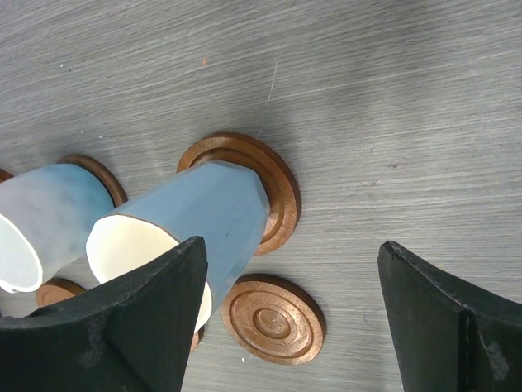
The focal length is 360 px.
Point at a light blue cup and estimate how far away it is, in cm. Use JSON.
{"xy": [24, 221], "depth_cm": 26.7}
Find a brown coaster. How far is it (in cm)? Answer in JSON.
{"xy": [234, 148], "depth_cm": 27.2}
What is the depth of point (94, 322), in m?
0.069
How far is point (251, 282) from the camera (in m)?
0.334
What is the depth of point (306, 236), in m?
0.303
